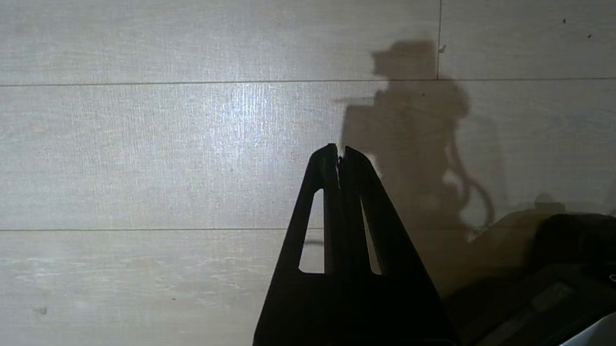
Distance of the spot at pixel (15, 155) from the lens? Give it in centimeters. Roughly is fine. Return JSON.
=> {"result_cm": 50}
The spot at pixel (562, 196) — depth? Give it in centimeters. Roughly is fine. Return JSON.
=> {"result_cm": 51}
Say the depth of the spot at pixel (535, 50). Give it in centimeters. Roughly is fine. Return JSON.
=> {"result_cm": 47}
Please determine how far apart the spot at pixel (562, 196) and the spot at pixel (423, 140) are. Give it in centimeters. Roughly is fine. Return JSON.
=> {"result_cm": 20}
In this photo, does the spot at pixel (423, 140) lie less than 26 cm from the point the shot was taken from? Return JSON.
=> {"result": false}
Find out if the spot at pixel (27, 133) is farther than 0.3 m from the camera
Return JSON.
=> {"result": true}
